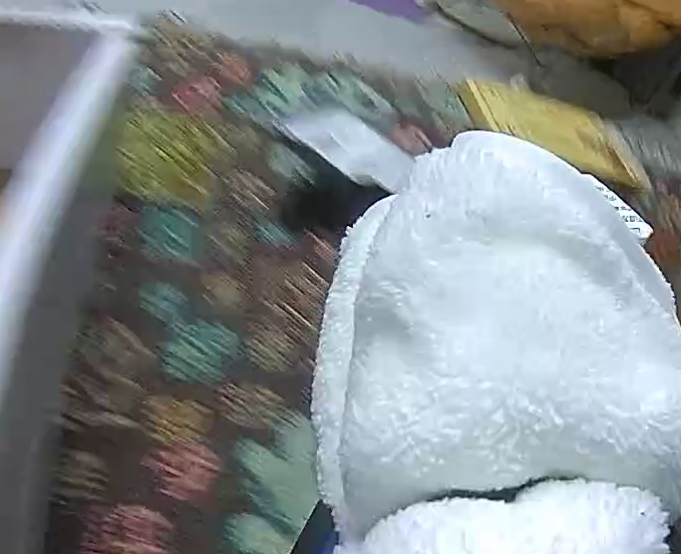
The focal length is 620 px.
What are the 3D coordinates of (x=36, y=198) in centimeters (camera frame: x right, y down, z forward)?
(-11.0, -3.0, 20.2)

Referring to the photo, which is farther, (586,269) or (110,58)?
(110,58)

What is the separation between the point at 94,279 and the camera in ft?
1.038

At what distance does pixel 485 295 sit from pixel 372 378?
0.067 feet

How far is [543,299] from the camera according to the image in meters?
0.087

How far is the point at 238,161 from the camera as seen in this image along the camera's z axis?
42.3cm

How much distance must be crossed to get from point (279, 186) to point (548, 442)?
0.356 m

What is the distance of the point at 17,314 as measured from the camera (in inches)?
6.69

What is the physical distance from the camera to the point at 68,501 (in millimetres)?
230

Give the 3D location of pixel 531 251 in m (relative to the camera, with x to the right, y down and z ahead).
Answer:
(0.029, -0.004, 0.091)

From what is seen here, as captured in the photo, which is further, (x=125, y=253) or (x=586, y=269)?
(x=125, y=253)

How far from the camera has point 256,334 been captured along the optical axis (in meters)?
0.321

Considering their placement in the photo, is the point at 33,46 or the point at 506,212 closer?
the point at 506,212

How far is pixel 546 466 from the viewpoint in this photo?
3.07 inches

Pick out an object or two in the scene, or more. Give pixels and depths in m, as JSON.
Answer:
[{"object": "white fluffy plush", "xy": [498, 469], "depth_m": 0.078}]

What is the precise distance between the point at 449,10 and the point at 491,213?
2479mm

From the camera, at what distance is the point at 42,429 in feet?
0.791

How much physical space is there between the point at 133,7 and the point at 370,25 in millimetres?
858
